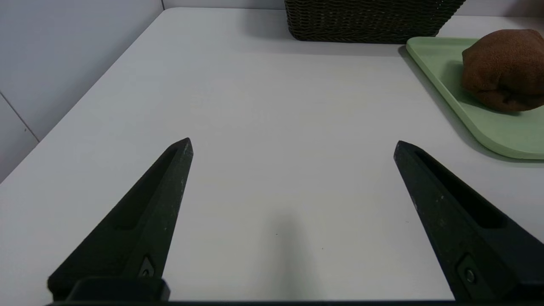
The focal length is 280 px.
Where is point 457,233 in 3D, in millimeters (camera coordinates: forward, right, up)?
(81, 56, -24)

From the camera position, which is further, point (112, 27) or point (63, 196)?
point (112, 27)

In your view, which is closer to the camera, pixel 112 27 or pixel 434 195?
pixel 434 195

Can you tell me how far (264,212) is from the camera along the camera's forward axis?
0.208 m

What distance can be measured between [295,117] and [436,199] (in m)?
0.213

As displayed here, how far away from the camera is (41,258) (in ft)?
0.585

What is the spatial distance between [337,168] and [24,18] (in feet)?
1.062

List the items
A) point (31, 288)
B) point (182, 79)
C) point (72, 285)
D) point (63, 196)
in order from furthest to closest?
point (182, 79) → point (63, 196) → point (31, 288) → point (72, 285)

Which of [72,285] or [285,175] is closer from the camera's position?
[72,285]

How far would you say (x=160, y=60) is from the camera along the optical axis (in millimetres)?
385

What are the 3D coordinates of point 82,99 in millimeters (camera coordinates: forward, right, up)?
(313, -218, 64)

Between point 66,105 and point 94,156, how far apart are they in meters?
0.114

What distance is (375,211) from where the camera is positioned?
8.28 inches

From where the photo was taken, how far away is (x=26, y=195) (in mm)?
214

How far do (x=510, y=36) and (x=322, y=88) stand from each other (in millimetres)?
215

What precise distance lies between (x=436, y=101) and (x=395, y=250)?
0.711 feet

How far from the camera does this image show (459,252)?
0.264ft

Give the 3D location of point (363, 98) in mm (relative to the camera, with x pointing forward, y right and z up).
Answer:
(324, 109, 66)

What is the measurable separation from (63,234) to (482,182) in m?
0.332

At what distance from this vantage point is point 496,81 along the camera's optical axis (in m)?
0.289

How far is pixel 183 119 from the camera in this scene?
0.287 m

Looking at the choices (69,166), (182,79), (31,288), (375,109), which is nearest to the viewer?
(31,288)

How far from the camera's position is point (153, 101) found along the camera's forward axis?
311 mm
